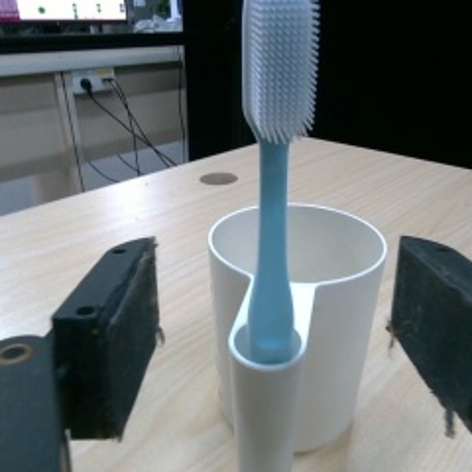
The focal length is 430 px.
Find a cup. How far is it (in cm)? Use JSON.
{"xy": [288, 400], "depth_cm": 12.1}
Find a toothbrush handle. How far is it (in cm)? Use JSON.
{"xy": [270, 301], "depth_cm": 10.7}
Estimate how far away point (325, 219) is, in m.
0.207
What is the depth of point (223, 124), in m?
1.372
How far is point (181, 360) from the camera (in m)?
0.252
